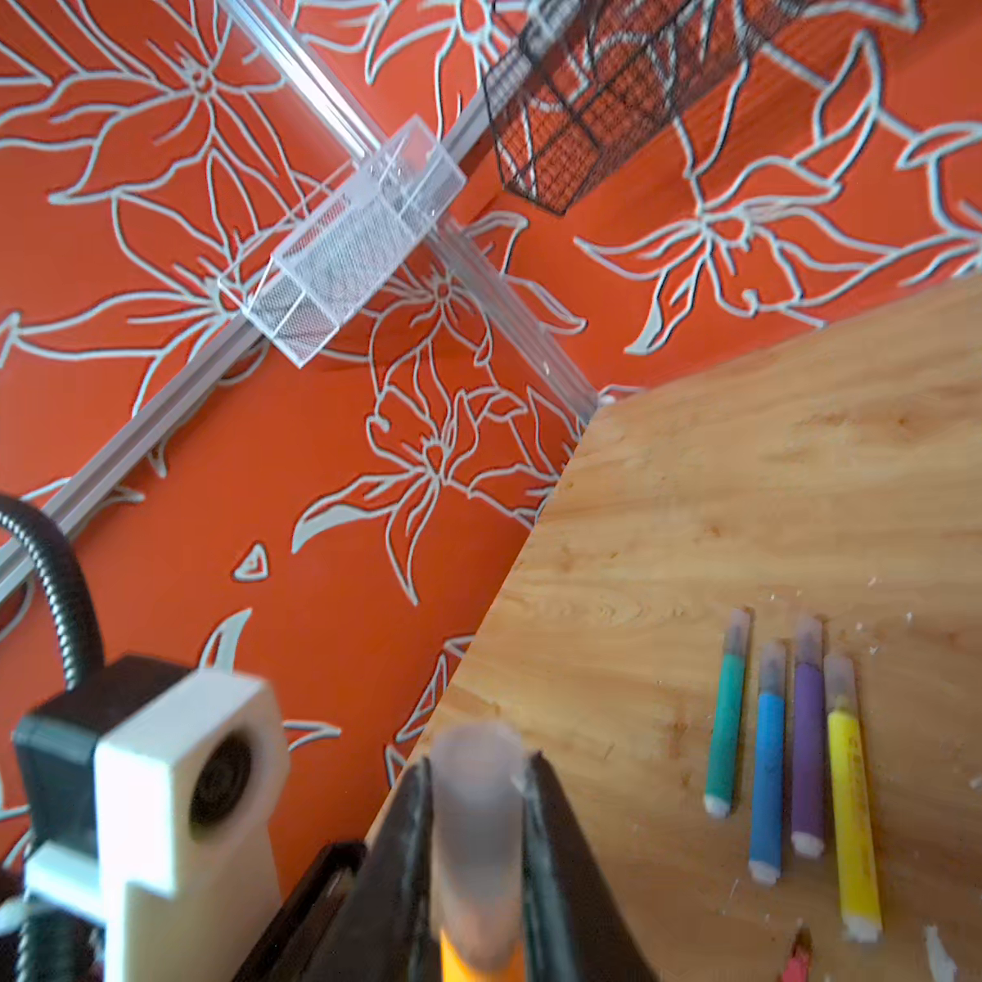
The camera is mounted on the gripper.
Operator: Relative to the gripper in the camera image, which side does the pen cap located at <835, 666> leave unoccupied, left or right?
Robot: left
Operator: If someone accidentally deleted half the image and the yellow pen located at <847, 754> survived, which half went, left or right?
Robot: left
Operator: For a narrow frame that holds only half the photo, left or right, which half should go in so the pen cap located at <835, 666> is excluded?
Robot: left
